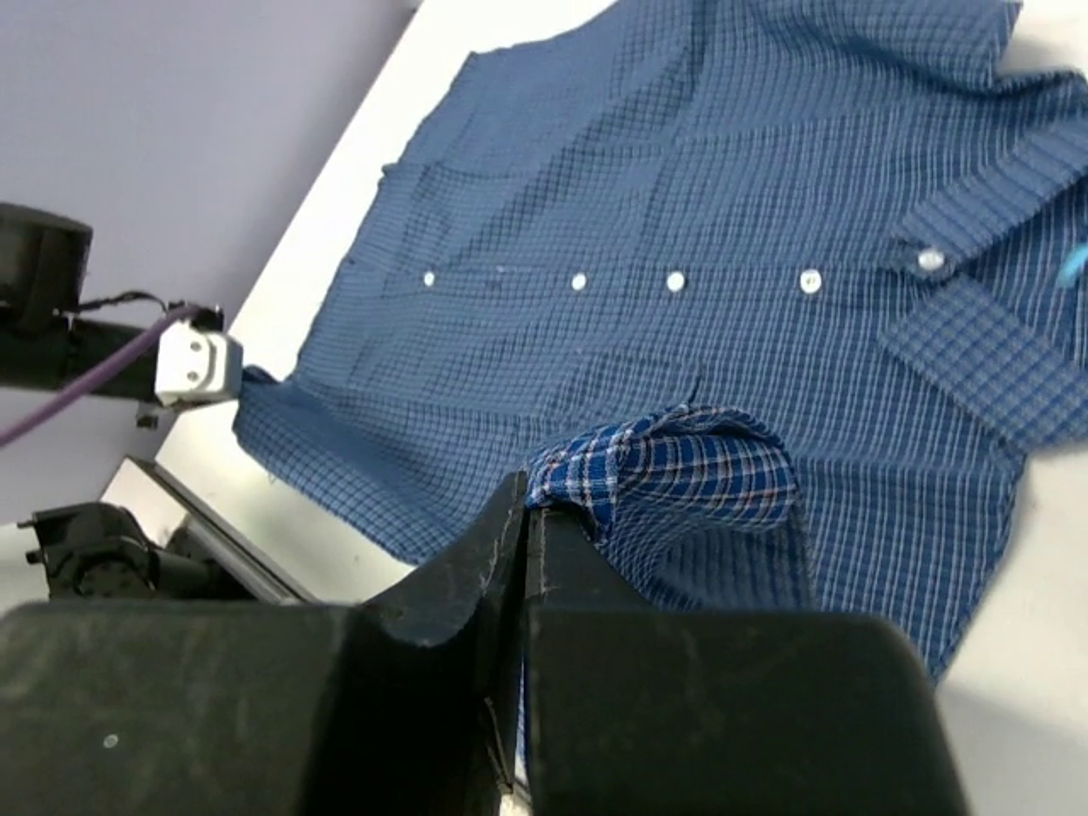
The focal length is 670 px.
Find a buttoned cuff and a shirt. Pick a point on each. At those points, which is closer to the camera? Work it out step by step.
Buttoned cuff: at (961, 340), depth ≈ 35.1 cm
Shirt: at (787, 213), depth ≈ 44.4 cm
Compare the depths: 35.1 < 44.4
Closer to the camera: buttoned cuff
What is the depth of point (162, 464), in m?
0.787
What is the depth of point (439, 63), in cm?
78.6
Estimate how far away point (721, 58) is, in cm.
53.1
